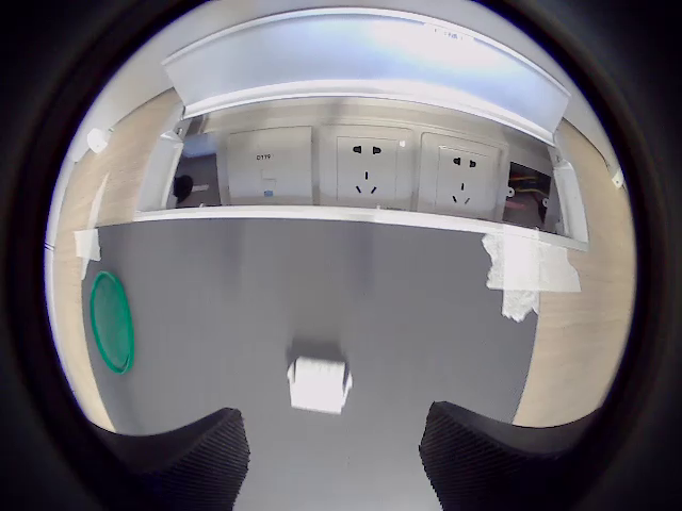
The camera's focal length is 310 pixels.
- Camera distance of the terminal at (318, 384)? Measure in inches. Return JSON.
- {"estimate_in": 5.1}
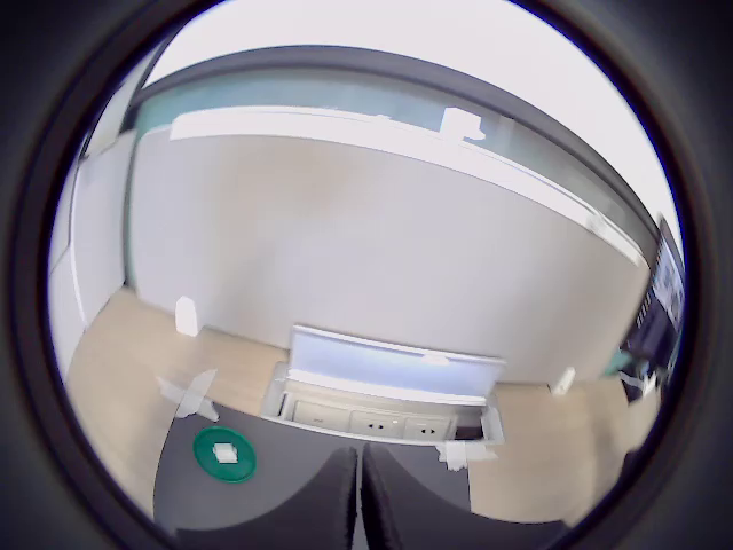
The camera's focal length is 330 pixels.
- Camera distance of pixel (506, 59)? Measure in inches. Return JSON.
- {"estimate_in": 8.5}
